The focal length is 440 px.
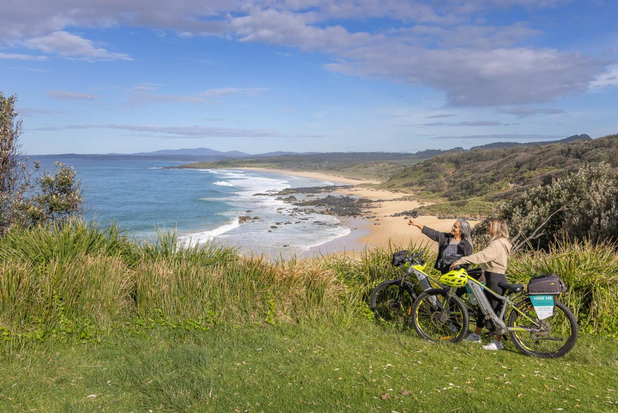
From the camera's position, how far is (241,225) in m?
32.2

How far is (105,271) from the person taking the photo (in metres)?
6.64

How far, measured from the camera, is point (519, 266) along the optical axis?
7.73m

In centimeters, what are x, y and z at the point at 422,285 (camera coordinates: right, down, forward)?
(153, 106, 596)

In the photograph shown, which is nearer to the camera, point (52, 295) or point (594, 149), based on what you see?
point (52, 295)

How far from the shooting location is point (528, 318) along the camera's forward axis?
5492mm

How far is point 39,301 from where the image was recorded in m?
6.02

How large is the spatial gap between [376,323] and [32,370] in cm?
452

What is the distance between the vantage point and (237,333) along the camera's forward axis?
618 centimetres

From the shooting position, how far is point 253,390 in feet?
15.1

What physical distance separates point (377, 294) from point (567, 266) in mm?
3066

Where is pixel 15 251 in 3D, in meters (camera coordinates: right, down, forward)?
(-4.62, 0.70, 6.95)

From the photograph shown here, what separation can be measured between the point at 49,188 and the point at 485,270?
1096 cm

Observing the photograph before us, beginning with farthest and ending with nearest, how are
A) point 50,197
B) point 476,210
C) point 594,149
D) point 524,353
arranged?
point 594,149 > point 476,210 > point 50,197 > point 524,353

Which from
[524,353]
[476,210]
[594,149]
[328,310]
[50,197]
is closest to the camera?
[524,353]

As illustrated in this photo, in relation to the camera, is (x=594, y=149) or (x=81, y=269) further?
(x=594, y=149)

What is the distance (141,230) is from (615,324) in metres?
30.6

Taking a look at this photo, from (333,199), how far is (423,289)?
136 feet

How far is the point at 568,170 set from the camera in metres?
34.9

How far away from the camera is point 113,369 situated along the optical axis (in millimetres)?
5098

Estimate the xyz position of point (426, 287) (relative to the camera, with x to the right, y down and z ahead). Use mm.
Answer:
(1594, 1088, 5969)

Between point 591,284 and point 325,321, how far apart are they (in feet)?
13.6

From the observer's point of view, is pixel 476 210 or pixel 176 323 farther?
pixel 476 210
